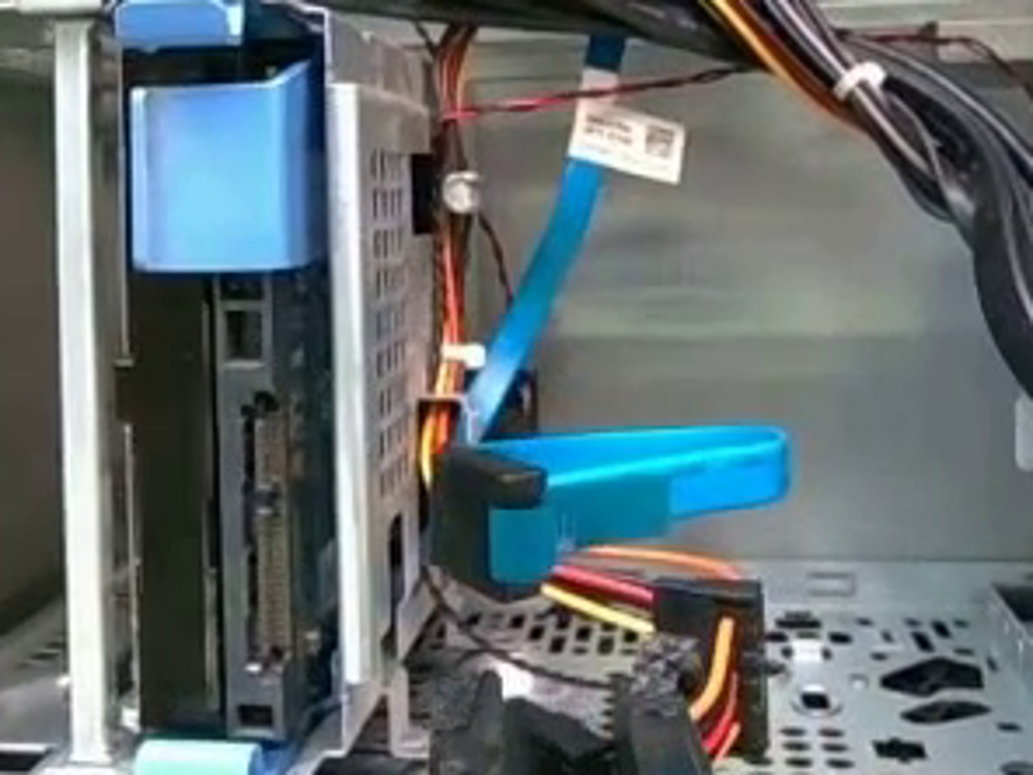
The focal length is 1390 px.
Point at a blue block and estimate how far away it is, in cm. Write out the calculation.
Position in the image: (225, 155)
Edges: (131, 172), (319, 166)
Size in pixels = sqrt((319 - 131)**2 + (172 - 166)**2) = 188 px
Real size ~ 2.7 cm
Depth = focal length * real size / size in pixels = 1390 * 2.7 / 188 = 20.0 cm
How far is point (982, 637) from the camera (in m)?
0.308
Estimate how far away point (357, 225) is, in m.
0.203
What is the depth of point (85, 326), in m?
0.200
